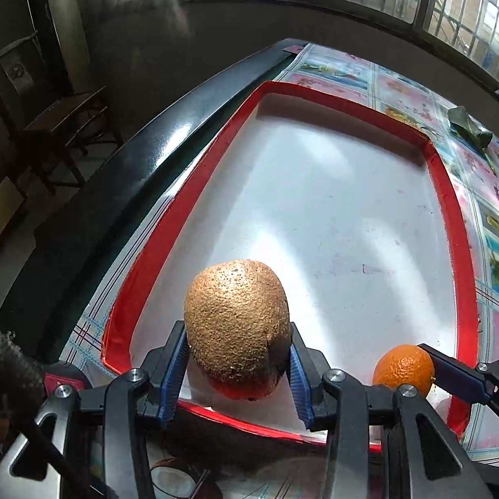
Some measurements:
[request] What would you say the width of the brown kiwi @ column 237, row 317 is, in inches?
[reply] 1.7 inches
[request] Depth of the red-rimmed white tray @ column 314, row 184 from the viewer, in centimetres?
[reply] 18.5 centimetres
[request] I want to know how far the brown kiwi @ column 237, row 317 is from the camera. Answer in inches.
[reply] 3.7 inches
